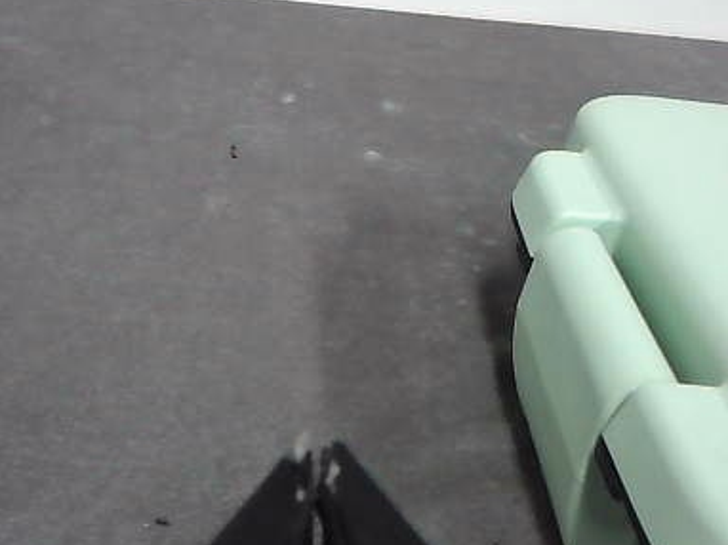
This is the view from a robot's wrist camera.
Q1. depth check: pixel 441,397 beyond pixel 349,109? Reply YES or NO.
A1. NO.

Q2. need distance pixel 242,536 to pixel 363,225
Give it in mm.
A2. About 314 mm.

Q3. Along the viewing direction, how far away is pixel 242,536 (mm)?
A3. About 92 mm.

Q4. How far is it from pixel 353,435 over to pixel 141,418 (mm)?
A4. About 70 mm.

